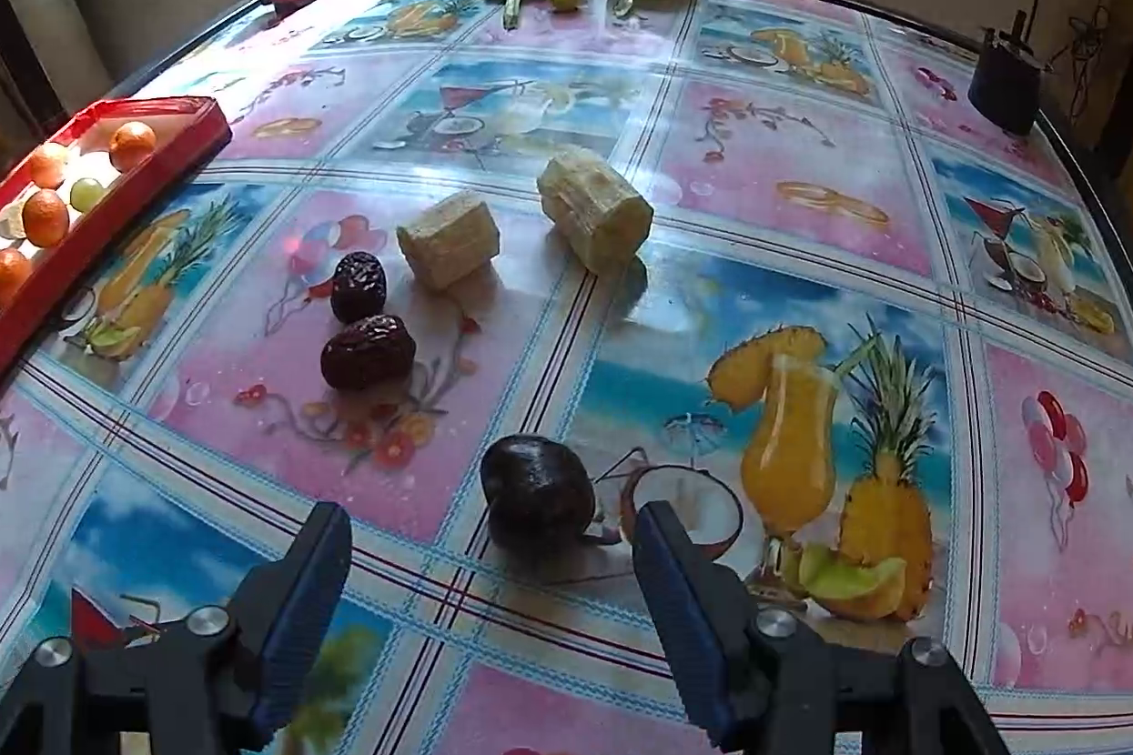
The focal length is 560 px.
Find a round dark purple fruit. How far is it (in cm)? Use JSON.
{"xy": [366, 354], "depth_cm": 16.4}
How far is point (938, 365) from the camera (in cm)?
15.0
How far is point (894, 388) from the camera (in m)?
0.148
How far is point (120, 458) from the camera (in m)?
0.172
